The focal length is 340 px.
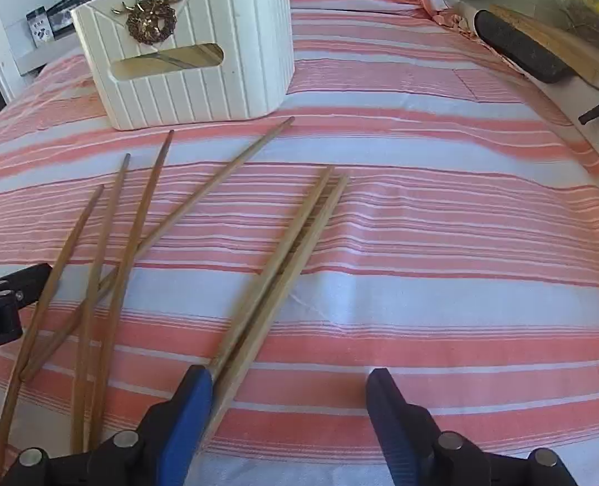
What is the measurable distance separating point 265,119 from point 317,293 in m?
0.157

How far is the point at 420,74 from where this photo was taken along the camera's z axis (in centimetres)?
30.1

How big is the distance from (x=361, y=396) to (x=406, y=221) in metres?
0.094

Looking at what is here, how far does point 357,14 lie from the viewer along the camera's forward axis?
494mm

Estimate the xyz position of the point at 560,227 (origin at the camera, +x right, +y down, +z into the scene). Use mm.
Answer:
(162, -15, 168)

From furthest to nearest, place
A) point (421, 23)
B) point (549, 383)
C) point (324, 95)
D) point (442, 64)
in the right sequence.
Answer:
point (421, 23)
point (442, 64)
point (324, 95)
point (549, 383)

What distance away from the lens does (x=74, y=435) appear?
0.333 ft

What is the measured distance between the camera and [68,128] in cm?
28.7

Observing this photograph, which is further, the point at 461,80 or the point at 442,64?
the point at 442,64

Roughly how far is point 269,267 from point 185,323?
0.046m

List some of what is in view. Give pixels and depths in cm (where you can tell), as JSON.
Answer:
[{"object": "pink-and-white striped cloth", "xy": [460, 253], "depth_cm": 15.9}, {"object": "wooden cutting board", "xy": [587, 59]}]

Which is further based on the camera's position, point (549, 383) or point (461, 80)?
point (461, 80)

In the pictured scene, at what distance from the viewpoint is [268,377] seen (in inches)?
4.87

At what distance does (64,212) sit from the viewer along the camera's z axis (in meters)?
0.197

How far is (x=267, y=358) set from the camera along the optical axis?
0.129 meters

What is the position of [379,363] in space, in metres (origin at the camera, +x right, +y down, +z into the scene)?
(0.032, 0.046, 0.125)

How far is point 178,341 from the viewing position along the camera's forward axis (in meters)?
0.134

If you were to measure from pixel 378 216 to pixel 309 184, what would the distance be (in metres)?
0.044
